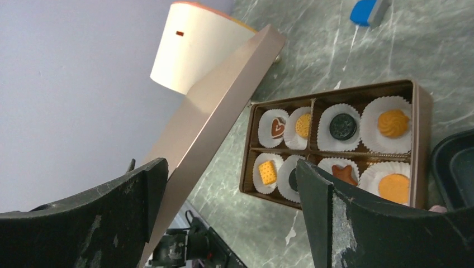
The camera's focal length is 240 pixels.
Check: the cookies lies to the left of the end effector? No
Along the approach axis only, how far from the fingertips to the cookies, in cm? About 19.0cm
